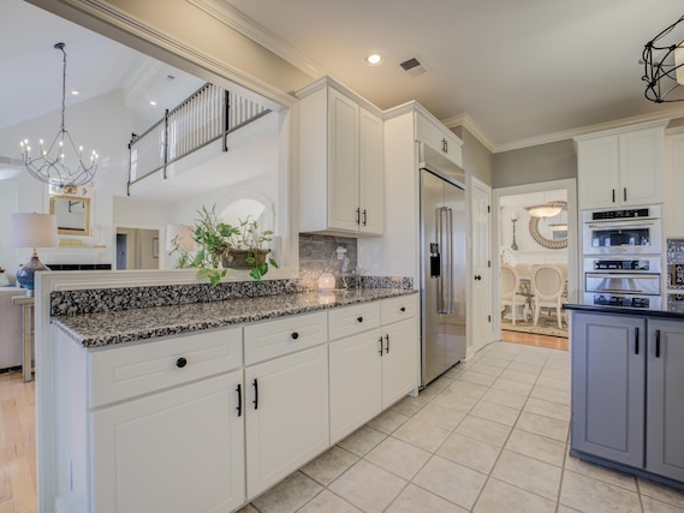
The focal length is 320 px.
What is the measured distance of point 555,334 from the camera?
4.73m

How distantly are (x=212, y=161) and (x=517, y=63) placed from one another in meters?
3.52

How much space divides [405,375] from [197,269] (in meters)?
1.71

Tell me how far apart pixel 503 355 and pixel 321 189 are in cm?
307

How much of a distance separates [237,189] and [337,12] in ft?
12.3

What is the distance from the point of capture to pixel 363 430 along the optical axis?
2.13 m

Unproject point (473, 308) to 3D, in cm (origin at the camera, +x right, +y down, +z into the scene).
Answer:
(160, 63, 384)

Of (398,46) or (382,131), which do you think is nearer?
(398,46)

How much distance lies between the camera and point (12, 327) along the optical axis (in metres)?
3.17

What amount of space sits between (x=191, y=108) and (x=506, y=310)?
22.9ft

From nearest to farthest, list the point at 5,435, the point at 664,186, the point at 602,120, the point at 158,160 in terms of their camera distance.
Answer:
the point at 5,435
the point at 664,186
the point at 602,120
the point at 158,160

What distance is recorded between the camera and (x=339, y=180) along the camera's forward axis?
2.34 meters

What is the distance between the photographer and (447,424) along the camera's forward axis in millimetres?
2198

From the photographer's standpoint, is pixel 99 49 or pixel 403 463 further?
pixel 99 49

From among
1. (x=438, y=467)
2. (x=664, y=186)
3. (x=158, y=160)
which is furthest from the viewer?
(x=158, y=160)

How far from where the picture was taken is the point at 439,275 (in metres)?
2.85

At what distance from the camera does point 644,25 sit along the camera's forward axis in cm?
218

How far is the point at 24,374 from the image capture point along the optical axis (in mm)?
3026

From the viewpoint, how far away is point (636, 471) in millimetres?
1629

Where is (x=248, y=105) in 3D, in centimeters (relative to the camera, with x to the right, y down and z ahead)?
(-104, -168, 351)

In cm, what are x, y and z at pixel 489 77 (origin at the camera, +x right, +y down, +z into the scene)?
(133, -161, 283)

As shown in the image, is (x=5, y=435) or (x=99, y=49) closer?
(x=5, y=435)

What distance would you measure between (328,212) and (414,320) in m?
1.14
